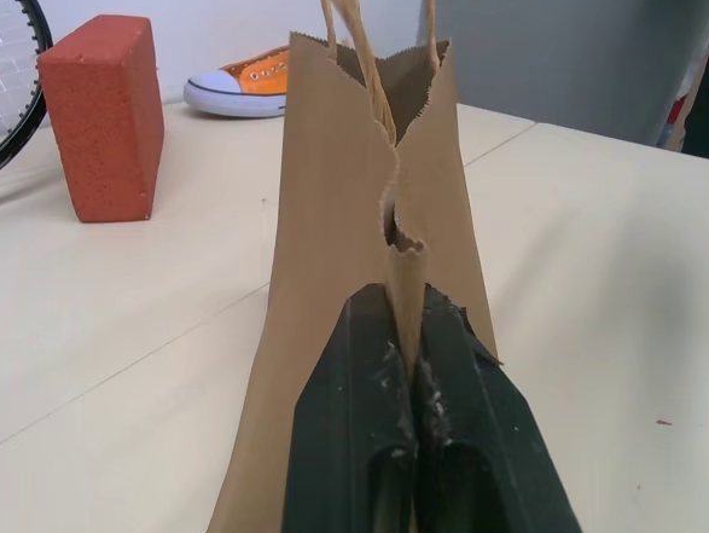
From the look of it, the point at (x=629, y=401) is 0.243 meters from the camera.
The camera depth at the point at (x=198, y=388) is 0.230 meters.
Looking through the camera, the point at (x=464, y=358) is about 0.067 meters away.
The photo places the point at (x=103, y=161) at a depth of 0.322 meters.
The z-distance from the camera to the point at (x=162, y=330) is 0.261 meters.
